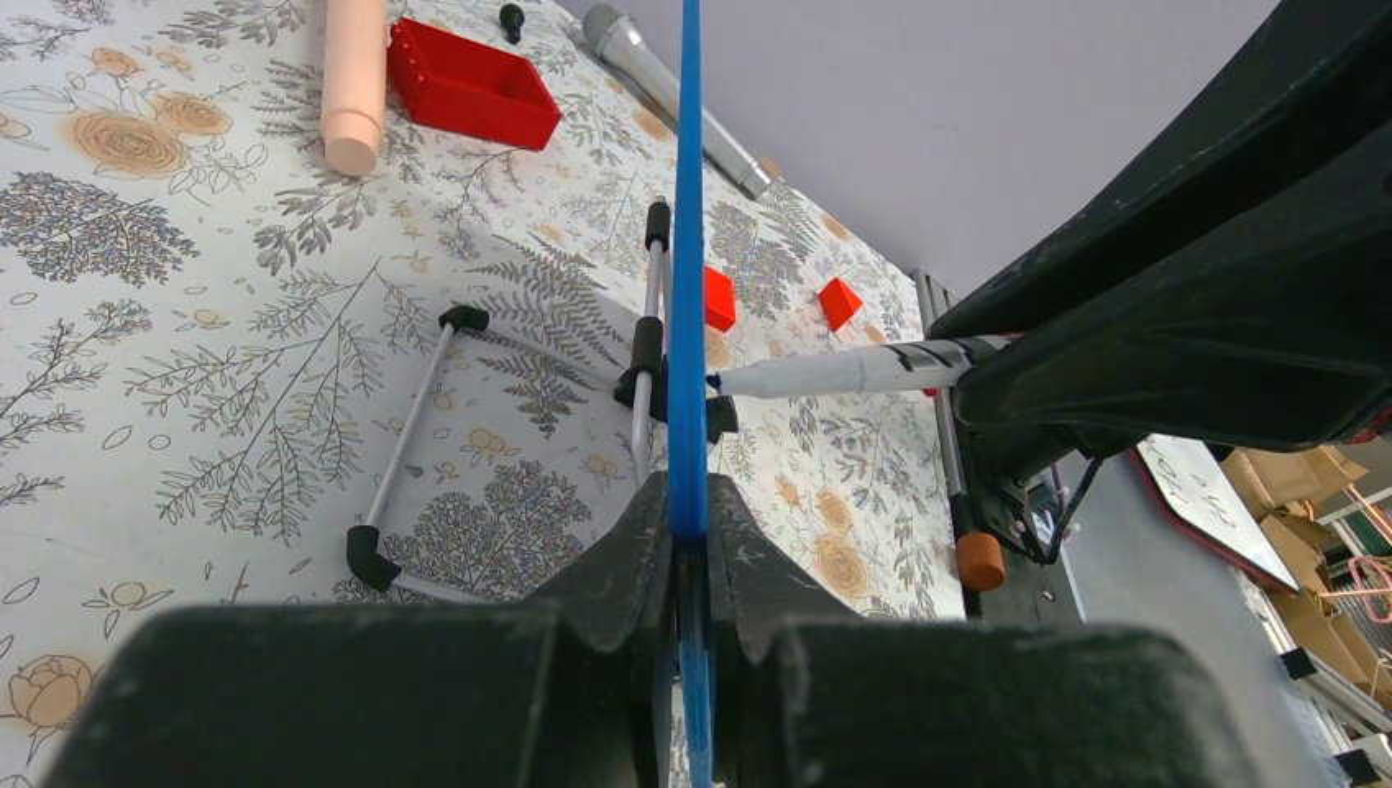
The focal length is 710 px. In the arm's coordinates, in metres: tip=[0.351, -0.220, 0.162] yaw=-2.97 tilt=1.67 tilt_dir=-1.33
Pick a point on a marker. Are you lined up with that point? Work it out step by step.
Marker: at (911, 365)
Where the gripper would land if lowered straight down: (447, 734)
Gap right in the image ~ 0.026 m
Gap up in the image ~ 0.013 m
Image right, in the arm's axes = (cos(yaw), sin(yaw)) = (cos(-2.97), sin(-2.97)) = (-0.985, -0.171)
Image up, in the arm's axes = (-sin(yaw), cos(yaw)) = (0.171, -0.985)
Move = gap right * image right + gap up * image up = 0.026 * (-0.985, -0.171) + 0.013 * (0.171, -0.985) = (-0.023, -0.017) m
Target = tip + move = (0.351, -0.220) + (-0.023, -0.017) = (0.328, -0.237) m
Length of the move = sqrt((-0.023)**2 + (-0.017)**2) = 0.029 m
Lined up (within 0.02 m)? 0.029 >= 0.02, so no
